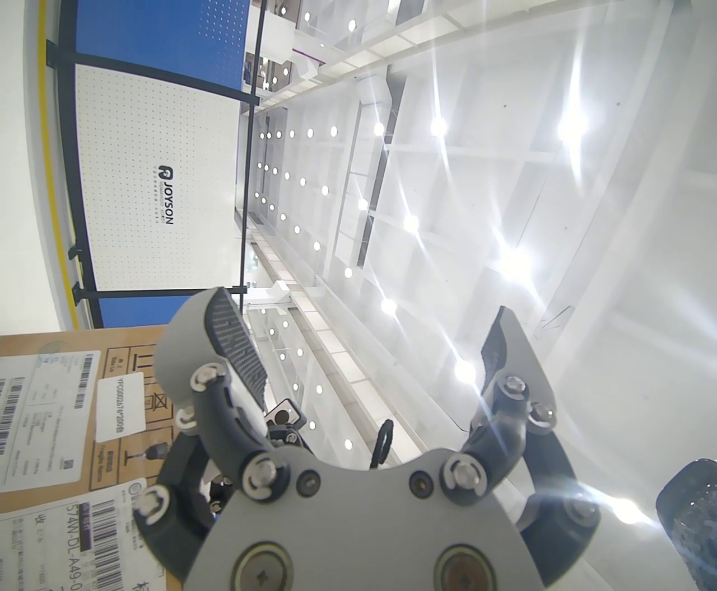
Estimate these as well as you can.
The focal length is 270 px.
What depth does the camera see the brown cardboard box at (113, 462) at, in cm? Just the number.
16.1
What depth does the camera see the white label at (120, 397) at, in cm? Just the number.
18.8
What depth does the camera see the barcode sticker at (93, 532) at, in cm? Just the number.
13.3
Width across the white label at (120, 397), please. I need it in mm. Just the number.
31
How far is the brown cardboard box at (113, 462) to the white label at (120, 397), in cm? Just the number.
4.7
